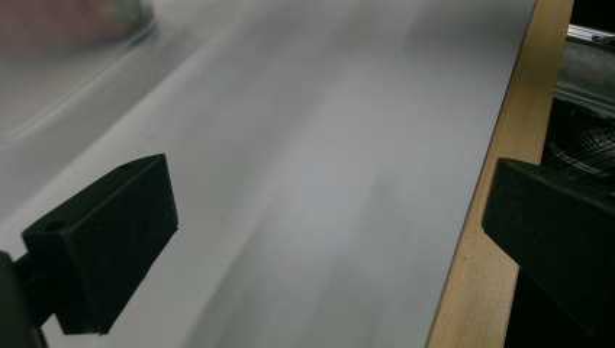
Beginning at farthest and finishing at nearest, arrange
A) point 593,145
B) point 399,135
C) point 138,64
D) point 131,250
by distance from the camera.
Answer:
point 593,145, point 138,64, point 399,135, point 131,250

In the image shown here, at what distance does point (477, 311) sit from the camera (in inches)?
4.90

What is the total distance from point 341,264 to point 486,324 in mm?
60

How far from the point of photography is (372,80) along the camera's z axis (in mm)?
197

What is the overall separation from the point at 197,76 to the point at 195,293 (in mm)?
131

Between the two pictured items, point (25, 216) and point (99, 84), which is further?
point (99, 84)

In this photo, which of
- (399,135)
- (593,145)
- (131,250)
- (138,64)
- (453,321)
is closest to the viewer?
(131,250)

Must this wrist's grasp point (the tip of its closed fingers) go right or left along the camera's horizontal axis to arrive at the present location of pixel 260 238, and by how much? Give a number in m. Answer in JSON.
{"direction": "left", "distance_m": 0.031}

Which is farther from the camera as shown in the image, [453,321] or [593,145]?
[593,145]

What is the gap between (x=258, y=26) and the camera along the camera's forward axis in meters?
0.22

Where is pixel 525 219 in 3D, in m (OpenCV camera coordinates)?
(0.054, 0.011, 0.077)

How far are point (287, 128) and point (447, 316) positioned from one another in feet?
0.38

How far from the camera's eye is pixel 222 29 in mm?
221

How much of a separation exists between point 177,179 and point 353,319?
0.10m

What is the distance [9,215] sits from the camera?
14.2 centimetres

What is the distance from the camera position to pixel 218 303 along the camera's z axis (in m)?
0.12

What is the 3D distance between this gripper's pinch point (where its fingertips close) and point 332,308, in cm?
5.2

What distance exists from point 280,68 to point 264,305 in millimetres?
141

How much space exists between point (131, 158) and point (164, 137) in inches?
0.78

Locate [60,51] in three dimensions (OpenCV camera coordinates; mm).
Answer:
(-128, -63, 161)

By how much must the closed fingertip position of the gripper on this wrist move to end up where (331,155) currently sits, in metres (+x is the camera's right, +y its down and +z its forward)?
(0.002, -0.012, 0.052)

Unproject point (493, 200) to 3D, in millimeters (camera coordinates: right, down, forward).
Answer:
(52, 7, 88)

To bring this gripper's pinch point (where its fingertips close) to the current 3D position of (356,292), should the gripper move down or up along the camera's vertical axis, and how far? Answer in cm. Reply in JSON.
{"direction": "down", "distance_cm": 4.6}

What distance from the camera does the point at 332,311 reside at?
0.12 metres

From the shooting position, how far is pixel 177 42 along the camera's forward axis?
0.21 m

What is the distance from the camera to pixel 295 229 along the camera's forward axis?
0.14 m
